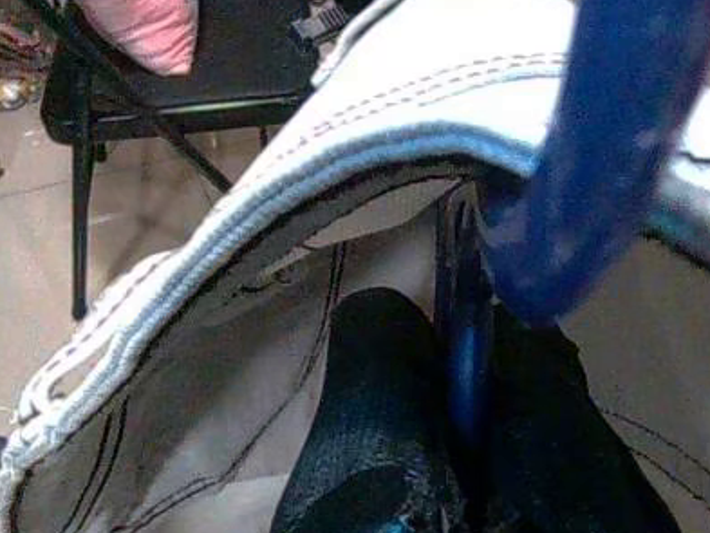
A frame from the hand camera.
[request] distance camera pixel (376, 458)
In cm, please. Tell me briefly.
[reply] Somewhere near 6.4 centimeters.
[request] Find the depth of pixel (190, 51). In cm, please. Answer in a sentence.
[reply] I'd estimate 90.4 centimeters.
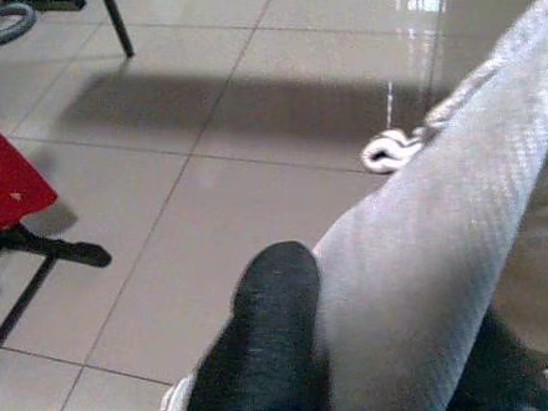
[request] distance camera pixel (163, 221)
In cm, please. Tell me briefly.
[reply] Somewhere near 110.2 centimeters.
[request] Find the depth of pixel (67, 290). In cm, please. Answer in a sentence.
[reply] I'd estimate 103.6 centimeters.
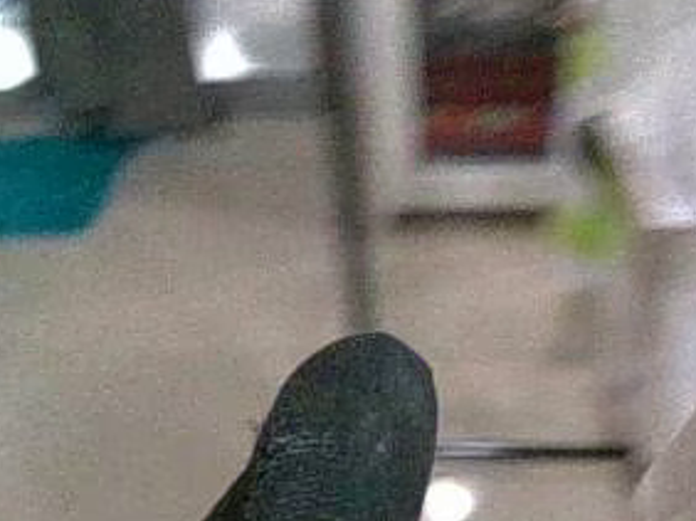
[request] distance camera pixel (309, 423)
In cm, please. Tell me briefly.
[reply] Somewhere near 7.9 centimeters.
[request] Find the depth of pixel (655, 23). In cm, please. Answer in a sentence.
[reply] I'd estimate 71.8 centimeters.
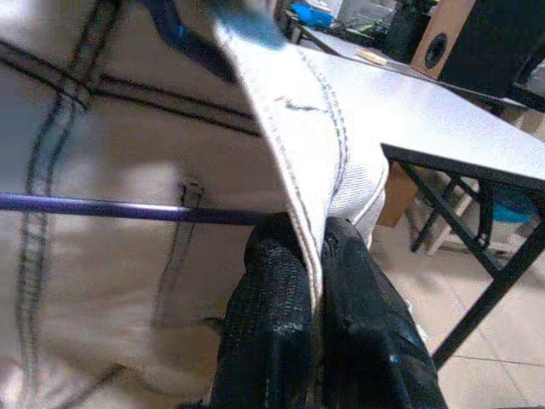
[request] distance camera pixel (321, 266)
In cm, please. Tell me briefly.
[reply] Somewhere near 7.2 centimeters.
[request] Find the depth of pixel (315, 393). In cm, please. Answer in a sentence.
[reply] I'd estimate 6.8 centimeters.
